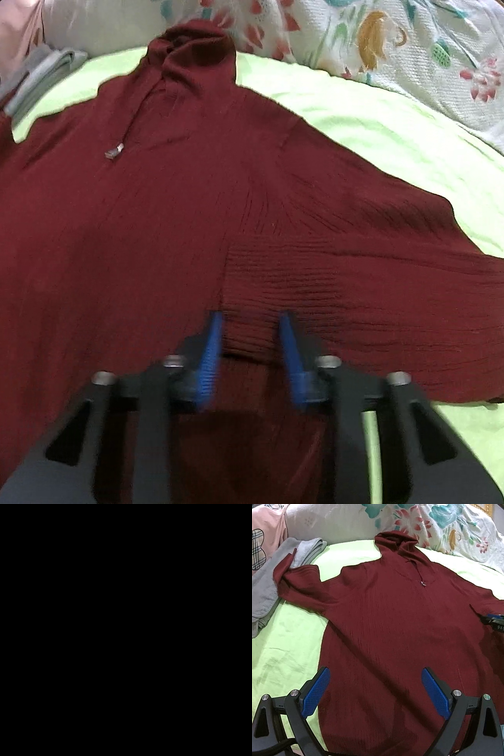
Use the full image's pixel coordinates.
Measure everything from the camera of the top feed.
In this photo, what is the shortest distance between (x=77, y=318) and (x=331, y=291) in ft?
0.510

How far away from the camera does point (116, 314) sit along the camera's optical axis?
12.4 centimetres

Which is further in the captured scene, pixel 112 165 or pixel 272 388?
pixel 112 165

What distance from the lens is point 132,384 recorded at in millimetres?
64

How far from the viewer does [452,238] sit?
0.151 meters

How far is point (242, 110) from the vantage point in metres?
0.223

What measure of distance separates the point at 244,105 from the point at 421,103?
1.100ft

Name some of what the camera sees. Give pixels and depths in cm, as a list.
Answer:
- sleeve [388, 287]: 12.5 cm

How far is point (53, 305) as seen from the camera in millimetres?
116

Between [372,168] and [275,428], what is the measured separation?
8.48 inches

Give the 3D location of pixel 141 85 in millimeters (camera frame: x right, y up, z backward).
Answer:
(-152, 231, -242)

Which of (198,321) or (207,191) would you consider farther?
(207,191)

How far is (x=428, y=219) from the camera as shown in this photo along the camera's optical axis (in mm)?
154

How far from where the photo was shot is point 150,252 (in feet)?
0.482

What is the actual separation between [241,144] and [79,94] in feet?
1.125

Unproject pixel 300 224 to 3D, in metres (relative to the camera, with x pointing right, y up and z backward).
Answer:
(0.034, 0.019, -0.162)

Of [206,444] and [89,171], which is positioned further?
[89,171]

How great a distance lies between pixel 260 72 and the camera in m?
0.283
